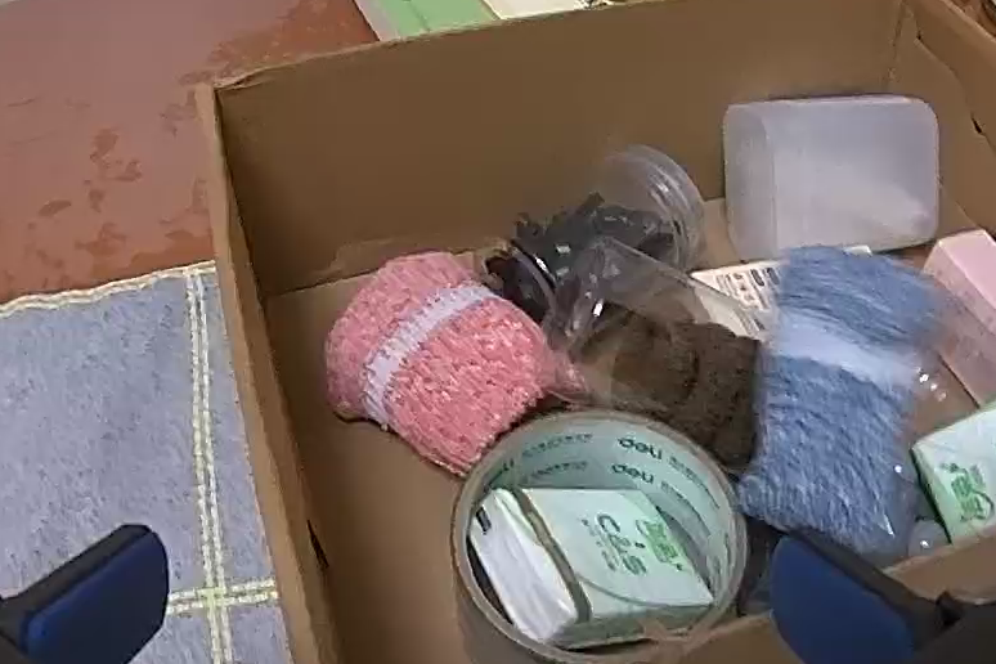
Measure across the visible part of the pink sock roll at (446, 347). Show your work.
True size ≈ 5.5 cm
Edges: (377, 425), (495, 293)
Size in pixels = sqrt((495 - 377)^2 + (425 - 293)^2) = 177 px
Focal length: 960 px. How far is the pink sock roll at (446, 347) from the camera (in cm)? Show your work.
Depth = focal length * true size / size in pixels = 960 * 5.5 / 177 = 29.8 cm
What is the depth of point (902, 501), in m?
0.217
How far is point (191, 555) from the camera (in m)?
0.273
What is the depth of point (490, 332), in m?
0.287
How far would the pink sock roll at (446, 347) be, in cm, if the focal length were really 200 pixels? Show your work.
Depth = focal length * true size / size in pixels = 200 * 5.5 / 177 = 6.2 cm
